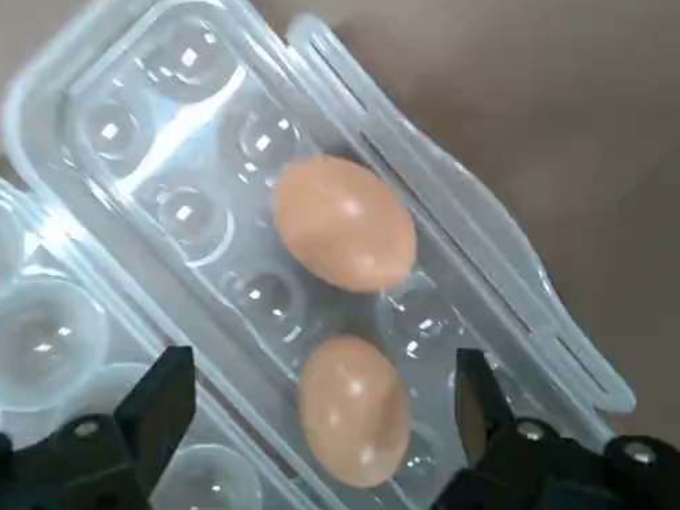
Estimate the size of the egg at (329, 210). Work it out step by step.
Actual size ≈ 5.8 cm
Edges: (288, 168), (401, 282)
Apparent size = √((401 - 288)² + (282 - 168)²) = 161 px
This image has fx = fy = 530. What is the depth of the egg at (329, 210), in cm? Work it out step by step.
Depth = focal length × actual size / apparent size = 530 × 5.8 / 161 = 19.1 cm
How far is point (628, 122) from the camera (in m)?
0.208
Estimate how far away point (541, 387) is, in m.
0.223
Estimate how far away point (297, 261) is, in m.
0.219
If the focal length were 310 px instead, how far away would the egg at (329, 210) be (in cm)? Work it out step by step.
Depth = focal length × actual size / apparent size = 310 × 5.8 / 161 = 11.2 cm
